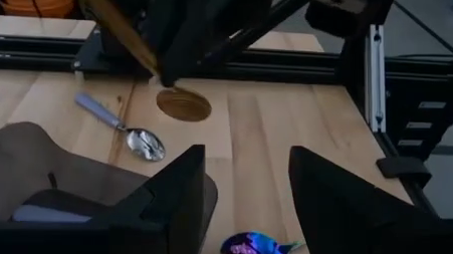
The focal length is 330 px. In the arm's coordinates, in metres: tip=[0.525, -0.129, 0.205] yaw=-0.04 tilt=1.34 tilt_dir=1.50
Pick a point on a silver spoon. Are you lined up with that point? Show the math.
Silver spoon: at (144, 144)
Spot straight below the gripper: below the picture
Offset right in the picture: about -0.084 m
Offset up in the picture: about 0.213 m
Picture right, in the arm's axes = (cos(yaw), sin(yaw)) = (cos(-0.04), sin(-0.04)) = (0.999, -0.040)
Picture up, in the arm's axes = (-sin(yaw), cos(yaw)) = (0.040, 0.999)
Move = offset right * picture right + offset up * picture up = -0.084 * (0.999, -0.040) + 0.213 * (0.040, 0.999) = (-0.075, 0.216) m
Goal = tip + move = (0.525, -0.129) + (-0.075, 0.216) = (0.450, 0.087) m
Distance to move = sqrt((-0.075)^2 + 0.216^2) = 0.229 m
Lined up (within 0.02 m)? 0.229 >= 0.02, so no
